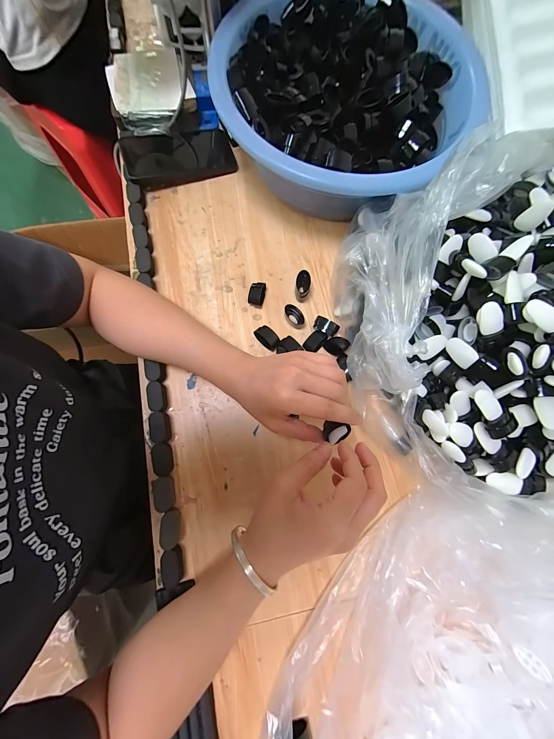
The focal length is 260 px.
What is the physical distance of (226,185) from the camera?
41.7 centimetres

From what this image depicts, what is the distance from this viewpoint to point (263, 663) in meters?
0.281

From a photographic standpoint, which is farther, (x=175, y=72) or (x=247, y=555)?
(x=175, y=72)

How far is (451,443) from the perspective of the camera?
0.923 feet

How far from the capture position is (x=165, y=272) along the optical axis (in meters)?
0.376

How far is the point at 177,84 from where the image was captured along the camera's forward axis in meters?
0.400

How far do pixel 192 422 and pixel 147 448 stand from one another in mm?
61

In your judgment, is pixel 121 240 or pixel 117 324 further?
pixel 121 240

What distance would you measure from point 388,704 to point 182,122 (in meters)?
0.776

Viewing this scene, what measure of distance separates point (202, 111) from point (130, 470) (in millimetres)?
569

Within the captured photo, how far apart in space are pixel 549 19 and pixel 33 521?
2.651ft

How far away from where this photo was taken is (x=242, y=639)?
286 mm

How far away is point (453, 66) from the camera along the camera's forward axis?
373 mm

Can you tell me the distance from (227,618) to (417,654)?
0.230 metres

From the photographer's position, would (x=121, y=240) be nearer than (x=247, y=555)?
No

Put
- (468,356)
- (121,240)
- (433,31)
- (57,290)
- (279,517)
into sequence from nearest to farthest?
(279,517) < (57,290) < (468,356) < (433,31) < (121,240)

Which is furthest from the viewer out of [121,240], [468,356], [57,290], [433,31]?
[121,240]

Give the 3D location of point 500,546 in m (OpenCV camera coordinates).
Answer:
(0.220, 0.174, 0.257)

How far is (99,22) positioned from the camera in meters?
0.635

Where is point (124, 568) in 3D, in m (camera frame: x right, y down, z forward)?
(-0.226, 0.293, 0.385)

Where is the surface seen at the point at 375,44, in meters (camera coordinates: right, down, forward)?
(0.138, -0.458, 0.368)

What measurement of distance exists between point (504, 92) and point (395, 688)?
27.20 inches

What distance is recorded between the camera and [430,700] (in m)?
0.259
